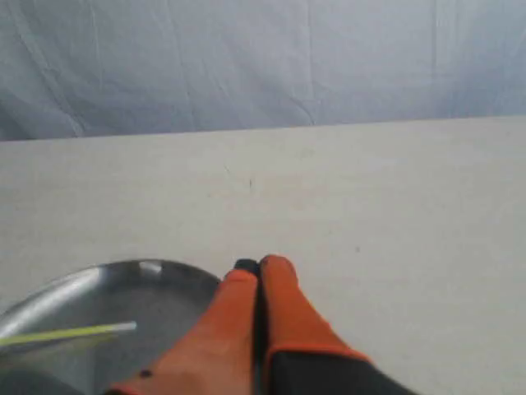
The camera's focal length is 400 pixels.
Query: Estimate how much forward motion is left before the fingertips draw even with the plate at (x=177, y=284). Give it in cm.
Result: 23.0
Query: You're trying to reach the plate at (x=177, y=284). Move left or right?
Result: left
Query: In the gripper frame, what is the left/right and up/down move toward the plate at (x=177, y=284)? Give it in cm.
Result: 7.8 to the left and 15.7 down
